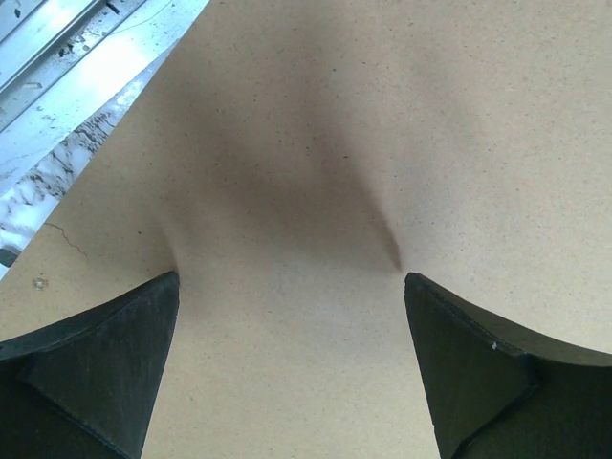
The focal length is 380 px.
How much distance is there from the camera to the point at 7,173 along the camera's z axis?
14.9 cm

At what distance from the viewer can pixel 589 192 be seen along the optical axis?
0.492ft

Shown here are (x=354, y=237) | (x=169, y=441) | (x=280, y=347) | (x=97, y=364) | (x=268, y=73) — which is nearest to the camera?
(x=97, y=364)

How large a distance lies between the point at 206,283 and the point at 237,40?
0.092 m

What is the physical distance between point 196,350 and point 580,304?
18.0cm

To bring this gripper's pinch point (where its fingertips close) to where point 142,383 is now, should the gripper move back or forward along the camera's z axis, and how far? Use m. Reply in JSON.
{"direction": "back", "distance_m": 0.034}

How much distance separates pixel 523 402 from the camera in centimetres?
6.8

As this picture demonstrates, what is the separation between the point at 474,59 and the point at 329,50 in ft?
0.163

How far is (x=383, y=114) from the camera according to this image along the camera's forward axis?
131 mm

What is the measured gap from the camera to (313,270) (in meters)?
0.156

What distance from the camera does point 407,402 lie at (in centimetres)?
19.3

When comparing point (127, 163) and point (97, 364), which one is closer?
point (97, 364)

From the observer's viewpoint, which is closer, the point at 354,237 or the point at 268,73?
the point at 268,73

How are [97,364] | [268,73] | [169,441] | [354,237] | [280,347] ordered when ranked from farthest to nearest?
[169,441], [280,347], [354,237], [268,73], [97,364]

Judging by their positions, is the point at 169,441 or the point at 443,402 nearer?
the point at 443,402

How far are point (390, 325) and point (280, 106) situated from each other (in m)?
0.107

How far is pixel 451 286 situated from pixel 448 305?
0.062 metres

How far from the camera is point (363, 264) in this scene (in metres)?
0.157

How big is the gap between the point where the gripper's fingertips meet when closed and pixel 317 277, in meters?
0.014

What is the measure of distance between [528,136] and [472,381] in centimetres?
9.7

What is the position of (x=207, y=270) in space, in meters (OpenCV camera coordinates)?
(-0.041, 0.015, 0.153)

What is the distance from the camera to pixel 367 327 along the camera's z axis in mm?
171

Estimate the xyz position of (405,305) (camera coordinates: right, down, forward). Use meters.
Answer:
(0.040, 0.029, 0.153)

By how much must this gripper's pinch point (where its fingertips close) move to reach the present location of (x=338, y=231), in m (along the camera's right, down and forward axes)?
(0.018, -0.020, 0.000)

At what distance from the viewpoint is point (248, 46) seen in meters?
0.119

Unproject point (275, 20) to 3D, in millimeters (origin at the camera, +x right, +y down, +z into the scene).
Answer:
(-11, -67, 117)

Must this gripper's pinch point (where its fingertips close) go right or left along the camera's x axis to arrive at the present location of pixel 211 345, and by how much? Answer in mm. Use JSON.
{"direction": "left", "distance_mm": 37}
